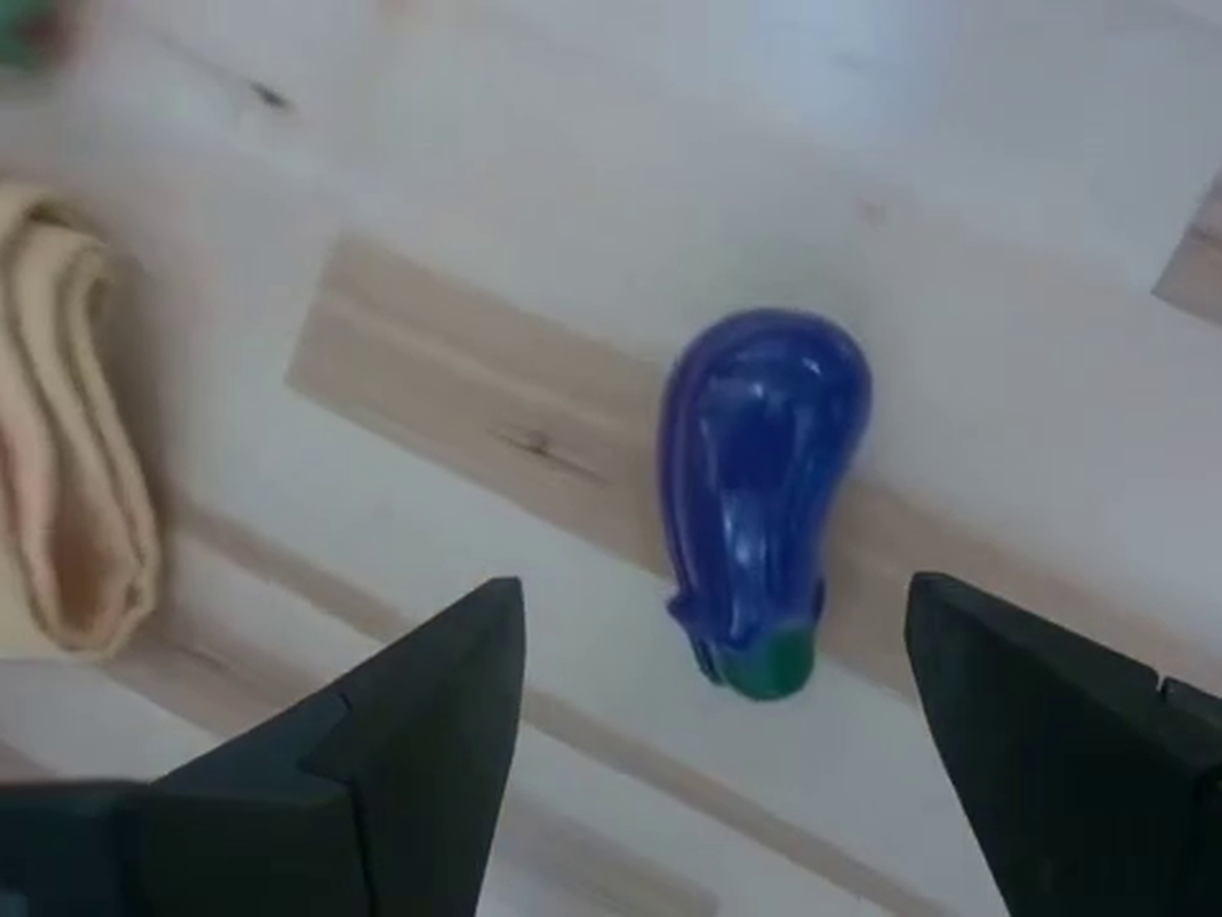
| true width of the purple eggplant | 3.0 centimetres. |
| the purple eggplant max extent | 6.9 centimetres. |
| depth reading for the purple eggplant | 14.1 centimetres. |
